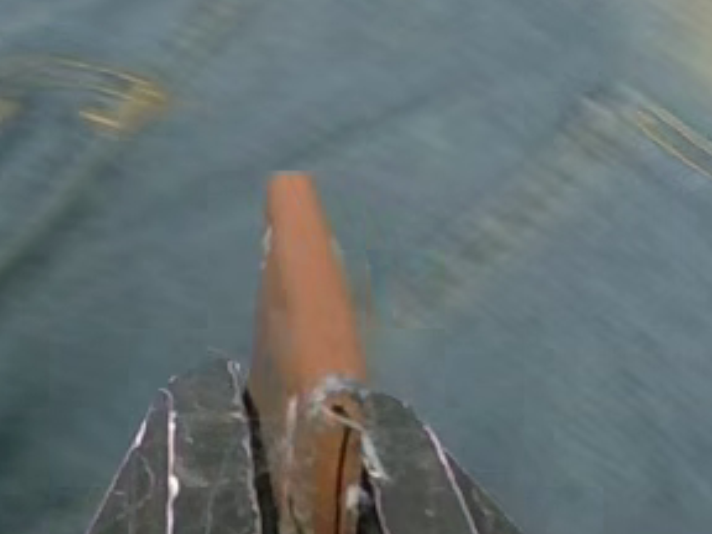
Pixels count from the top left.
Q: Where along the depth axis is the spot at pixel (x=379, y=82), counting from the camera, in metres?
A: 0.232 metres
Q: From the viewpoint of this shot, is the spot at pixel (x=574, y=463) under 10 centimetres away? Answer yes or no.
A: No
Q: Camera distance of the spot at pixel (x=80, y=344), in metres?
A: 0.195 metres
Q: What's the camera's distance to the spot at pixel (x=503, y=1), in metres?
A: 0.244 metres
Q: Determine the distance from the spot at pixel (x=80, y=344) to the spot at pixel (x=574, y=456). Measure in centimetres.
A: 9.9 centimetres
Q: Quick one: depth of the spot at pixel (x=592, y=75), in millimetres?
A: 234 millimetres
